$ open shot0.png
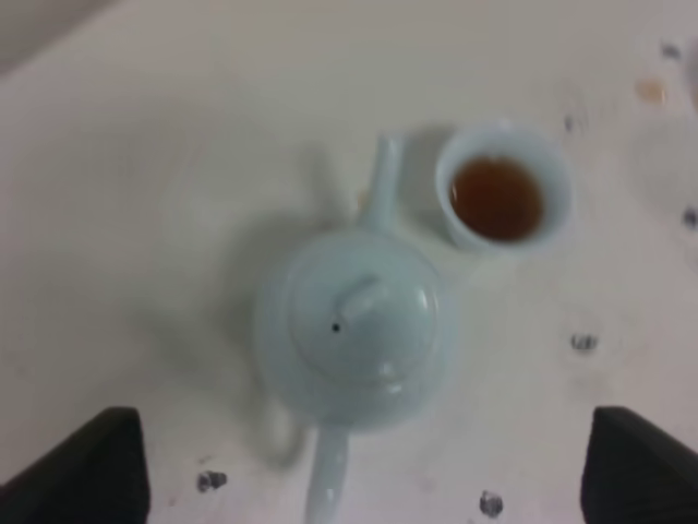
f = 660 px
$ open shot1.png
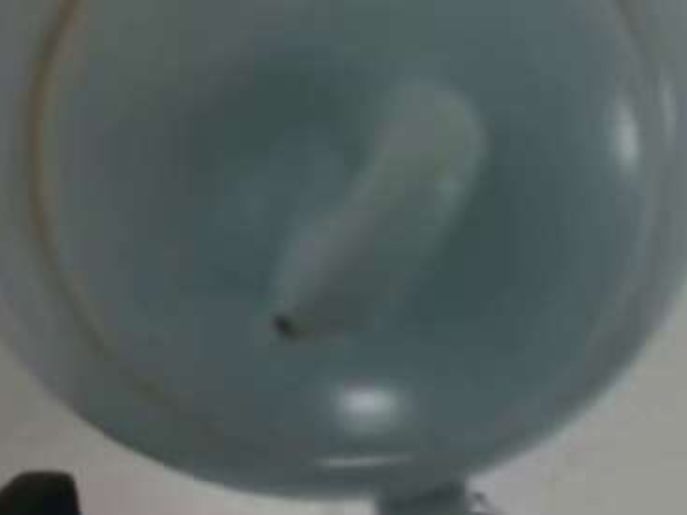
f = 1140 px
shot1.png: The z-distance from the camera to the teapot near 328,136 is 79 millimeters.
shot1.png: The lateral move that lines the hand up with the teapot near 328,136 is 10 millimeters left.
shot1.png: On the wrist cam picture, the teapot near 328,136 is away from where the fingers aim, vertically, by 51 millimeters up.
